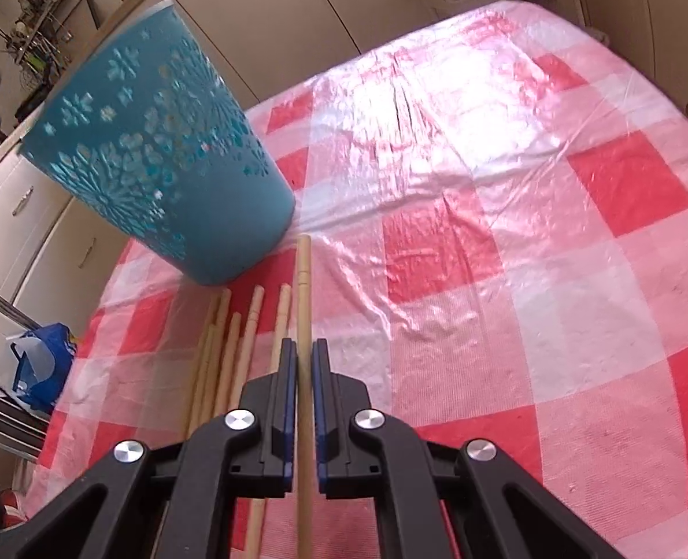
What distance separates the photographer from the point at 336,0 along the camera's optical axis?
0.75 meters

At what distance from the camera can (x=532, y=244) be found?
0.463ft

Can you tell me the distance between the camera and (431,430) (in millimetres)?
121

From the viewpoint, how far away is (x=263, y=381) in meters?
0.10

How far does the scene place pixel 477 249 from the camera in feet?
0.51

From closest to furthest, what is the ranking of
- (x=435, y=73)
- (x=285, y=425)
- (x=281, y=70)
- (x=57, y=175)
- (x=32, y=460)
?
(x=285, y=425) < (x=57, y=175) < (x=435, y=73) < (x=32, y=460) < (x=281, y=70)

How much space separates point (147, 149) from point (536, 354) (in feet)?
0.63

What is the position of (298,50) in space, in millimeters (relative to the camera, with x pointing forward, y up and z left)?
(891, 681, 121)

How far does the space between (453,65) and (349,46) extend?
811mm

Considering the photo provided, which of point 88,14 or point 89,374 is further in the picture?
point 88,14

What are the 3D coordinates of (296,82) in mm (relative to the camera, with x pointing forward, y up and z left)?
(990, 618, 136)

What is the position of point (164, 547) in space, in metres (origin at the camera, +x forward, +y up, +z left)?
(0.041, -0.045, 0.028)

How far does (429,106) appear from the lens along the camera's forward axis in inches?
9.10

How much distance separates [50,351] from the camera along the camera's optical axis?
55.3 cm

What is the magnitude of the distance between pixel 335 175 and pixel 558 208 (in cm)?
14.8

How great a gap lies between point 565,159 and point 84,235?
1.45 metres

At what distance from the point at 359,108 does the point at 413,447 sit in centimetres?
27.1

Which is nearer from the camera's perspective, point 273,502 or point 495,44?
point 273,502

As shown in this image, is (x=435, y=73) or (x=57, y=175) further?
(x=435, y=73)

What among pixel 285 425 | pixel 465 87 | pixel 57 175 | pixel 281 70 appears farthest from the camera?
pixel 281 70

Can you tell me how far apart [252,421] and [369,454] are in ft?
0.10

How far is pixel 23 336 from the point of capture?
22.16 inches

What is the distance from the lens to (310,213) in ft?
0.75
